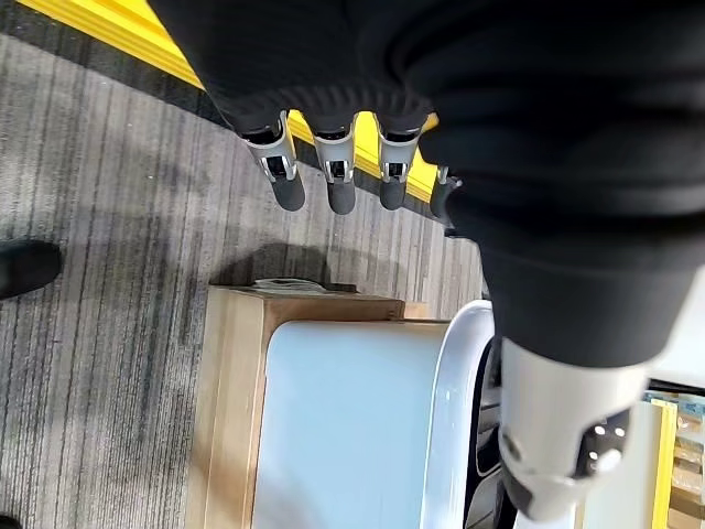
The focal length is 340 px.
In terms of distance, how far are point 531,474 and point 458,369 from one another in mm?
162

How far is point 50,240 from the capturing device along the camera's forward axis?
0.45 m

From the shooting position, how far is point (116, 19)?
0.29 m

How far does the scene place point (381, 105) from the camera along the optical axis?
0.09 m

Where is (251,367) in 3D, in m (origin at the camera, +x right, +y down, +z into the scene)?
(-0.148, 0.113, 0.470)

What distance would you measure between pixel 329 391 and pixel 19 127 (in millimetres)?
498

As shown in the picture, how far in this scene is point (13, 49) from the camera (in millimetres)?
410

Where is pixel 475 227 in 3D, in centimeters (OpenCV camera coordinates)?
(2.1, -1.0, 6.3)

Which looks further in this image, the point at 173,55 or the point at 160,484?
the point at 160,484

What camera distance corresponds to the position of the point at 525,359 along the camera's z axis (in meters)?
0.07

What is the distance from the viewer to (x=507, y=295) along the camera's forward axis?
6.3 cm

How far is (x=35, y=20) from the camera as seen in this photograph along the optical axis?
16.69 inches

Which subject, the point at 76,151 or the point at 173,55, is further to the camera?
the point at 76,151

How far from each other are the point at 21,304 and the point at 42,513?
28.2cm

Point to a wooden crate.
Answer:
[226,408]

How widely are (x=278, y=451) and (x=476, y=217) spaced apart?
445 mm

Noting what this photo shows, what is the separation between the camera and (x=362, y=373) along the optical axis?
0.33 meters

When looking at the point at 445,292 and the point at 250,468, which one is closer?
the point at 250,468
